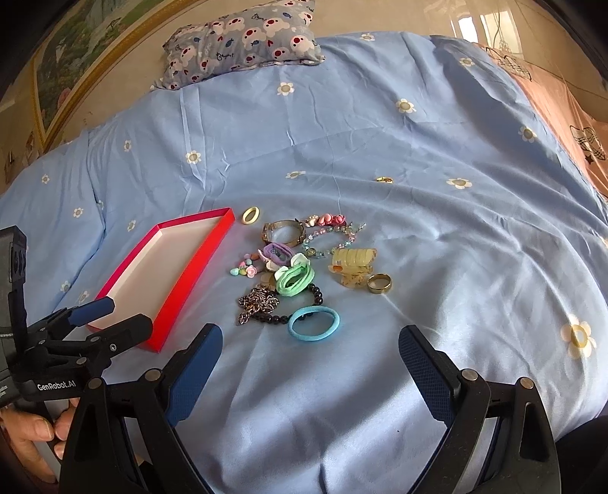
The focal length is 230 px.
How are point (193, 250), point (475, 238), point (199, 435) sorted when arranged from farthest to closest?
point (193, 250), point (475, 238), point (199, 435)

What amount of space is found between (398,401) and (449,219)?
0.23 meters

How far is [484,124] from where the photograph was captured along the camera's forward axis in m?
0.38

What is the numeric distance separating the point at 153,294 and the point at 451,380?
0.37m

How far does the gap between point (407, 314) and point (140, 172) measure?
0.85 meters

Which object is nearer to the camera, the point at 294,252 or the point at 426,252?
the point at 426,252

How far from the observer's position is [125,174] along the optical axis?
0.61 meters

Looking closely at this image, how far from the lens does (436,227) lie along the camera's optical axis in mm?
252

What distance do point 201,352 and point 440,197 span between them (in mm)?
317

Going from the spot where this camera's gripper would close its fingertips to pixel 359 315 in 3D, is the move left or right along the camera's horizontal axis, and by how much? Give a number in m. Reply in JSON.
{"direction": "right", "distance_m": 0.041}

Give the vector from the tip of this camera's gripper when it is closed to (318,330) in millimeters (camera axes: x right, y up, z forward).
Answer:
(7, -21, 56)

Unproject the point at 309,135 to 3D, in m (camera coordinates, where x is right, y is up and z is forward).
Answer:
(0.002, 0.319, 0.533)

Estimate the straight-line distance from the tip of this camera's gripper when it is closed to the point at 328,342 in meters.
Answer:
0.05

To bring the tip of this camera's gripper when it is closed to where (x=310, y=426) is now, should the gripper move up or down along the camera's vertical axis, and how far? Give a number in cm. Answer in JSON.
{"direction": "down", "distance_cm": 7.0}

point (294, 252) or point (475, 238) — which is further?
point (294, 252)

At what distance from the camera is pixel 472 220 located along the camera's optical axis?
0.23 m

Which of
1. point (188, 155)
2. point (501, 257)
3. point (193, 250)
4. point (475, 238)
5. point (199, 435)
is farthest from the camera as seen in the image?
point (188, 155)

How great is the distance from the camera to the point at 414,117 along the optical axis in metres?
0.45

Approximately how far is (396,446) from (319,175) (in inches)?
17.67

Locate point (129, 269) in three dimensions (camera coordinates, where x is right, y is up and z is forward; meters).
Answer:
(-0.358, -0.018, 0.366)

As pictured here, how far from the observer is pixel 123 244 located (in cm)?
54.5

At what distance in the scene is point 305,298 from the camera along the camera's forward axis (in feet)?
0.74

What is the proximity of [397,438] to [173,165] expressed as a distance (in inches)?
30.36

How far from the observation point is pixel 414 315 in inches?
6.64

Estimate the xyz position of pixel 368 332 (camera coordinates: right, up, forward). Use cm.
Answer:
(4.6, -5.5, 17.1)

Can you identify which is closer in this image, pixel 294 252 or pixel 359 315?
pixel 359 315

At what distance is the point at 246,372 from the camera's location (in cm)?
16.4
